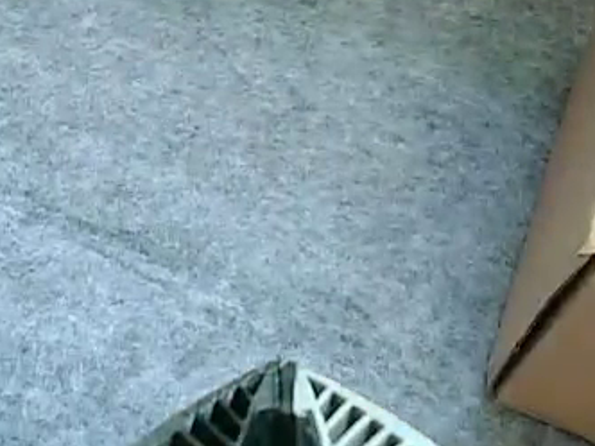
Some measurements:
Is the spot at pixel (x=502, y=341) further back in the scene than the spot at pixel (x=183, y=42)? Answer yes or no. No.
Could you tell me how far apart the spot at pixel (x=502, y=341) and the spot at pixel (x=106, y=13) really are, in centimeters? The spot at pixel (x=106, y=13) lies at a distance from the spot at pixel (x=502, y=341) of about 15.6 cm.
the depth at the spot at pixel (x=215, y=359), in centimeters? In this image, the depth of the spot at pixel (x=215, y=359) is roughly 19.5 cm.
